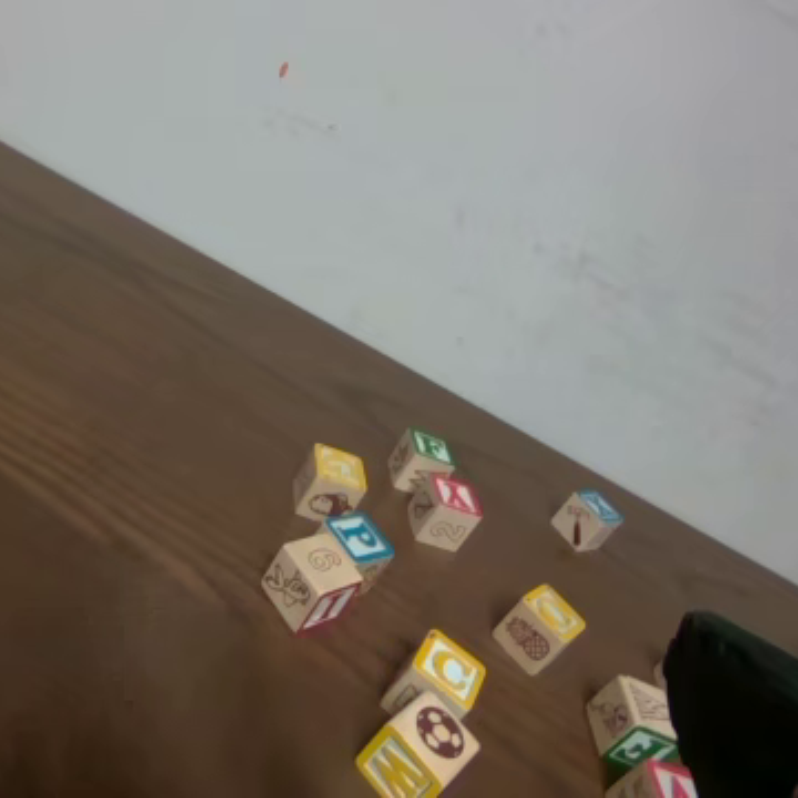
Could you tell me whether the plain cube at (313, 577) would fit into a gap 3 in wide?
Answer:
yes
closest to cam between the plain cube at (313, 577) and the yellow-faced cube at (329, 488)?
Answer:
The plain cube is the nearer one.
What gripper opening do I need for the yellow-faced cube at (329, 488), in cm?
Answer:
Something like 4 cm.
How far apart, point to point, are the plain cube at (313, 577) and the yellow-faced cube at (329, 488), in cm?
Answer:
It's about 8 cm.
